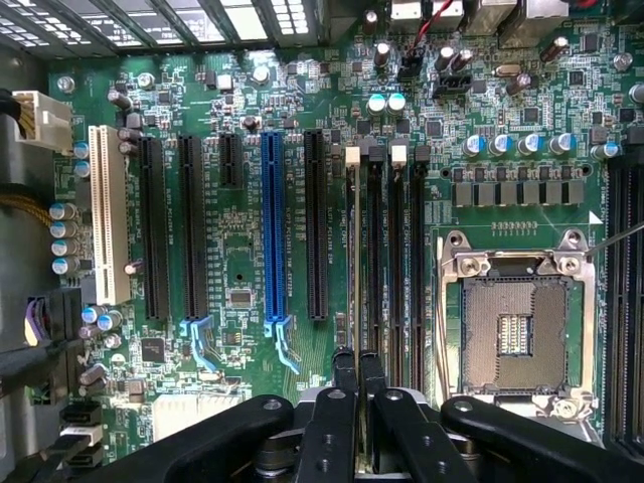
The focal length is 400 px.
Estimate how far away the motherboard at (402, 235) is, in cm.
19.5
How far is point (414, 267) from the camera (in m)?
0.192
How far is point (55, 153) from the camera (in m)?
0.200
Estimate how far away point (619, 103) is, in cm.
18.5
